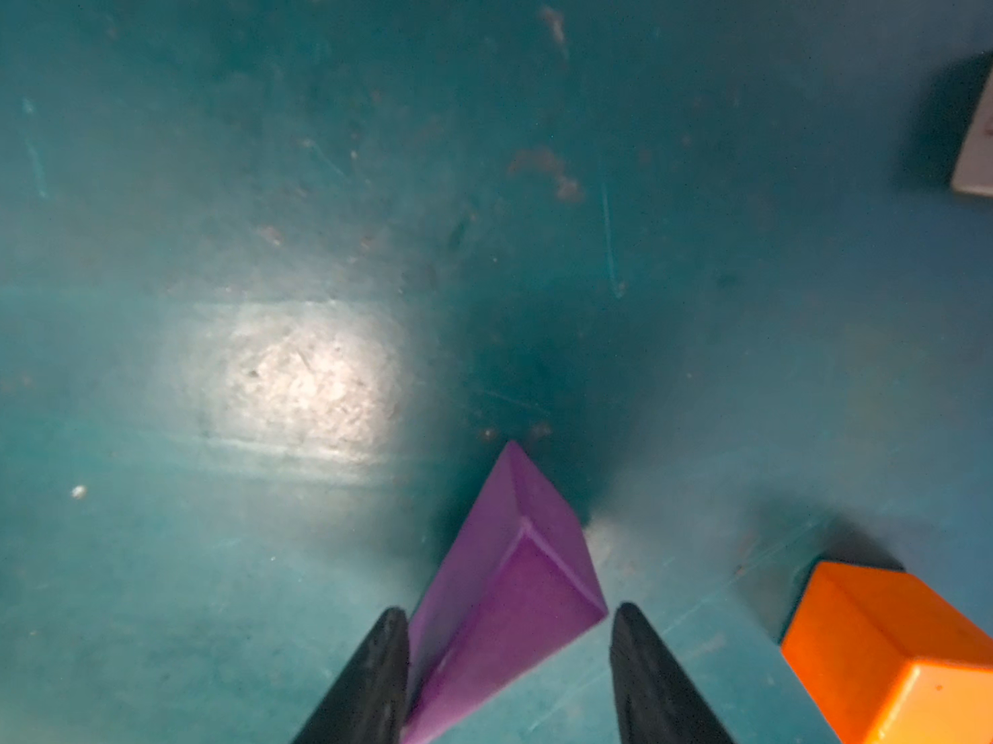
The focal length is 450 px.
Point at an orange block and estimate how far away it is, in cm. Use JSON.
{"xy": [914, 687], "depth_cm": 9.7}
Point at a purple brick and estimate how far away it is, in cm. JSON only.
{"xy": [511, 600], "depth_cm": 7.9}
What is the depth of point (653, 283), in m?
0.097
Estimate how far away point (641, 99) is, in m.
0.087
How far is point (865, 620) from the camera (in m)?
0.106
